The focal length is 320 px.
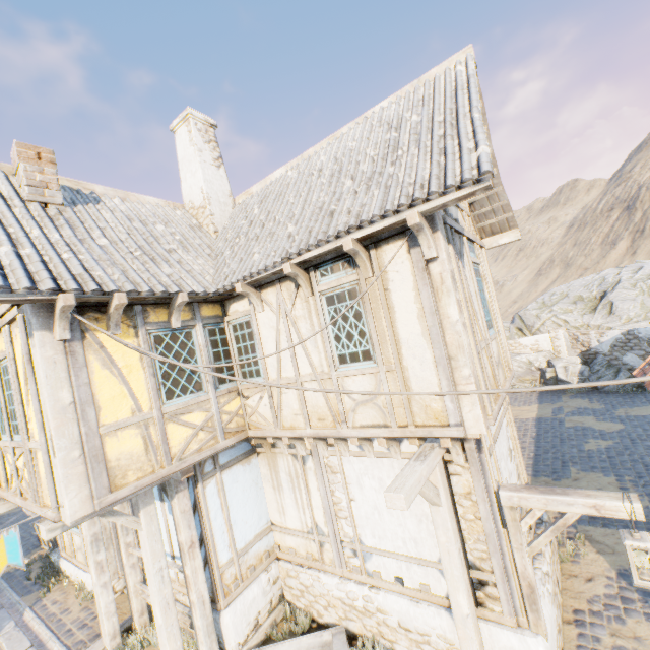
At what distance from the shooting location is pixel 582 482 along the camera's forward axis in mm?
9391

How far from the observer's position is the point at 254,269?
5.66 metres

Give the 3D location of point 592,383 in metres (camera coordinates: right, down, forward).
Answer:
(1.90, 0.41, 2.31)

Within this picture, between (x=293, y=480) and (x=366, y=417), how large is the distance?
2.96 m

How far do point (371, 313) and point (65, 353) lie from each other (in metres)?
4.40

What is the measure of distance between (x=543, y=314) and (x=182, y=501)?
23.3m

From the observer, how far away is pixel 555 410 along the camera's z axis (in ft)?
50.3

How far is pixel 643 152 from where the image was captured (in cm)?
6606

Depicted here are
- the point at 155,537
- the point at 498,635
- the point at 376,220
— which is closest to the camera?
the point at 376,220

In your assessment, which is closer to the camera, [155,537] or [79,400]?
[79,400]

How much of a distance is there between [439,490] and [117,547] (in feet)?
30.8

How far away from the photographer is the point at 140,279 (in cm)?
524

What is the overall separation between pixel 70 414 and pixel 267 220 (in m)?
4.75

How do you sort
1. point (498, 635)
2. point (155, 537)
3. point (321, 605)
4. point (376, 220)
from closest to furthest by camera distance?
1. point (376, 220)
2. point (498, 635)
3. point (155, 537)
4. point (321, 605)

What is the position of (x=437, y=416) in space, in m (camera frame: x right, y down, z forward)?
(1.55, 1.27, 4.50)

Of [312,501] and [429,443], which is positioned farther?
[312,501]

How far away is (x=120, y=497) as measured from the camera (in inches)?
185

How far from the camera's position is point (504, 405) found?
22.1 feet

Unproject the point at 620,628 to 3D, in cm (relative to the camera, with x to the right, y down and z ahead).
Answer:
(484, 497, 533)

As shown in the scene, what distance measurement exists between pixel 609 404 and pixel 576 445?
4.94 m

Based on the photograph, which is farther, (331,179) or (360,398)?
(331,179)

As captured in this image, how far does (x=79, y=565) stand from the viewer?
990cm

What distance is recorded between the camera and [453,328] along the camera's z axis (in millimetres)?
4359
